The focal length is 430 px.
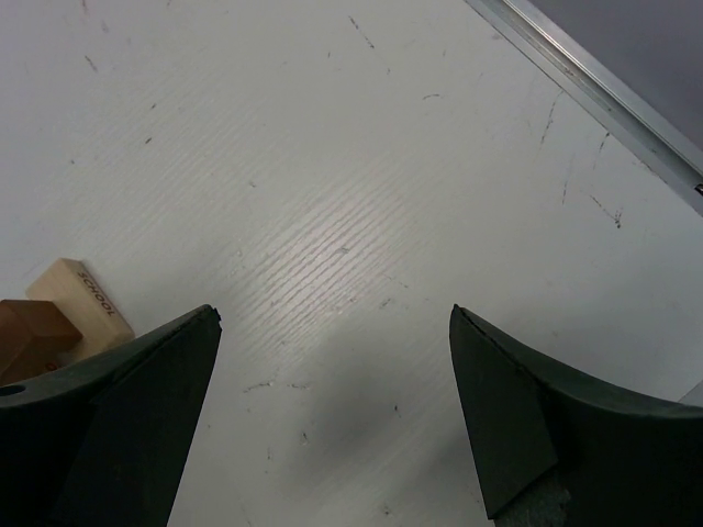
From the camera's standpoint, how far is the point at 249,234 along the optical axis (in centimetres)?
24.2

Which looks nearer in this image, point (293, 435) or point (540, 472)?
point (540, 472)

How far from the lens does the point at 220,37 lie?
0.258 metres

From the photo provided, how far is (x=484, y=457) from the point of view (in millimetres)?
112

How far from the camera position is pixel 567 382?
0.083m

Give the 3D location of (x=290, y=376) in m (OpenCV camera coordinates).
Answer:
(-0.033, 0.057, 0.230)

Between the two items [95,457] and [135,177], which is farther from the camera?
[135,177]

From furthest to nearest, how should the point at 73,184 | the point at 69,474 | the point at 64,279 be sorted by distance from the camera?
1. the point at 73,184
2. the point at 64,279
3. the point at 69,474

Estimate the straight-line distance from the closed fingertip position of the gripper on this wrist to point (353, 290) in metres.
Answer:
0.081

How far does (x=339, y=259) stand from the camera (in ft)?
0.764

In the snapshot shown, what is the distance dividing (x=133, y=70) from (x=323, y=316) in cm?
19.4

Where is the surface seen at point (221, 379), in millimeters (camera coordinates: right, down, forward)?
(-71, 60, 235)

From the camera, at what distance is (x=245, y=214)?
24.3cm

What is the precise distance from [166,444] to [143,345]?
27mm

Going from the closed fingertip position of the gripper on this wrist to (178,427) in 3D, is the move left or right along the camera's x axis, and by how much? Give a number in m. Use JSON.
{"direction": "left", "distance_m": 0.041}

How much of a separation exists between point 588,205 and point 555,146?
0.116 feet

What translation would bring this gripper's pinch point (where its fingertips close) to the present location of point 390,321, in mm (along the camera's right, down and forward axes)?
(27, 10, 76)

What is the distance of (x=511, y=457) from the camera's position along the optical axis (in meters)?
0.094

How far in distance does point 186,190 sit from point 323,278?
0.097 meters

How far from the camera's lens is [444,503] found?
0.697ft

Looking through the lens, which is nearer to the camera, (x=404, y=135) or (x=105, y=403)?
(x=105, y=403)

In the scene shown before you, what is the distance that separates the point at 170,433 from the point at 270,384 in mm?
121

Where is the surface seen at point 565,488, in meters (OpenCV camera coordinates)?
(0.036, 0.036, 0.071)

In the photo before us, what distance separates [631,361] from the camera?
208 millimetres

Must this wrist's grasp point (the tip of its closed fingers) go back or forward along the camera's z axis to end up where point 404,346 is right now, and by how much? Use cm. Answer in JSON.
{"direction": "forward", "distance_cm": 7.4}

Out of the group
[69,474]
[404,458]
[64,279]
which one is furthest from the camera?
[64,279]

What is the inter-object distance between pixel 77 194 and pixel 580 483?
11.47 inches
